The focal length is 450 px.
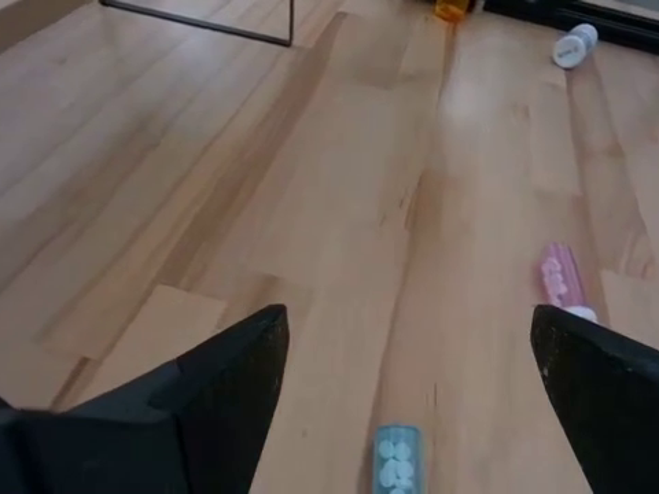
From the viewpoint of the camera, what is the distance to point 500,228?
12.65 inches

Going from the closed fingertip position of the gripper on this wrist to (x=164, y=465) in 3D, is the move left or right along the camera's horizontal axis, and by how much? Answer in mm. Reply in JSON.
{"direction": "left", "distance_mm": 42}

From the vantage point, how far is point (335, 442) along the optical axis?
0.216 m

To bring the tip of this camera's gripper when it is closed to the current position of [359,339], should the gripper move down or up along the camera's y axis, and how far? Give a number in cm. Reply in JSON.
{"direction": "down", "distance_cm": 3.3}

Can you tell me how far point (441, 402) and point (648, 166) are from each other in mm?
335

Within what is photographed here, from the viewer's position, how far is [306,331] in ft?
0.834

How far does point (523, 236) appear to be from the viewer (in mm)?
318

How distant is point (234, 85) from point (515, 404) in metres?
0.344

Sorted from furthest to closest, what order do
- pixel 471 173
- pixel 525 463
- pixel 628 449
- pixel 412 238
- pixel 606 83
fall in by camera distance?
pixel 606 83 > pixel 471 173 > pixel 412 238 > pixel 525 463 > pixel 628 449

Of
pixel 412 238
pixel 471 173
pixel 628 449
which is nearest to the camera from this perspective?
pixel 628 449

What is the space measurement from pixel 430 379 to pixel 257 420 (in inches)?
6.75

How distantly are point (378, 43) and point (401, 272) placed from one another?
1.055 feet

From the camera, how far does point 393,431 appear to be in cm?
20.9

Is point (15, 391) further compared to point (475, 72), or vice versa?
point (475, 72)

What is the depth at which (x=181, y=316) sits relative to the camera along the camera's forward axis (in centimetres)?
25.4

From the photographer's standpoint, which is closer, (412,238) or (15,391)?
(15,391)

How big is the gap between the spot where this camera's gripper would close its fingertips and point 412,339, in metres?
0.155

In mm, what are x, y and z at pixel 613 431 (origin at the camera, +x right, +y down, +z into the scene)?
(49, 32, 72)

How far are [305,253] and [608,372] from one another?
8.97 inches

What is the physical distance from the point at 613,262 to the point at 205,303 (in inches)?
11.26

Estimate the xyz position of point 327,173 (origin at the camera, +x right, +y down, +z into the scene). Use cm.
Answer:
(-0.1, -5.6, 34.3)

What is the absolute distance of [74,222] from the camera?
291 millimetres

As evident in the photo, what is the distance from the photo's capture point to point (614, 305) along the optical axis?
0.933 feet

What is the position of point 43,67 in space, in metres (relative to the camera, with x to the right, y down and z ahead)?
(-0.237, -0.150, 0.396)

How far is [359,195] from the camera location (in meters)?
0.331

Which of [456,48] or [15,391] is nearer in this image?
[15,391]

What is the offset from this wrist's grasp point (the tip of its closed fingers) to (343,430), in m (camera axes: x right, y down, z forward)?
(-0.014, 0.071, 0.112)
